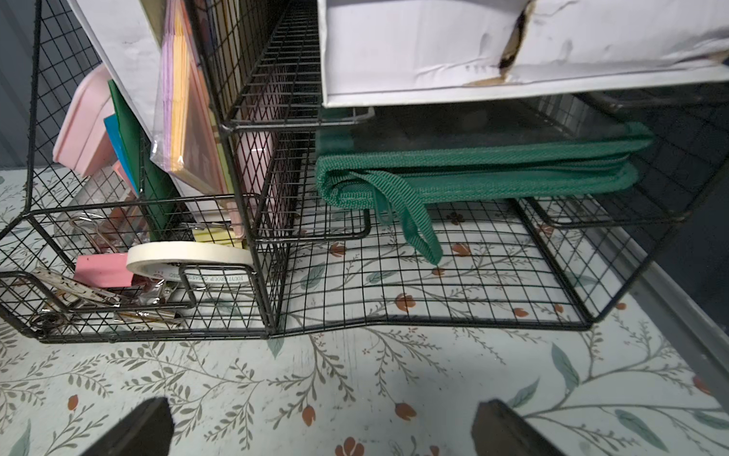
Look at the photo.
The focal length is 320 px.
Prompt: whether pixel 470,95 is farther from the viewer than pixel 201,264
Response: nope

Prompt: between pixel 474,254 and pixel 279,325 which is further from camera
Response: pixel 474,254

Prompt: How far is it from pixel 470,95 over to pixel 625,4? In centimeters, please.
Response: 5.7 centimetres

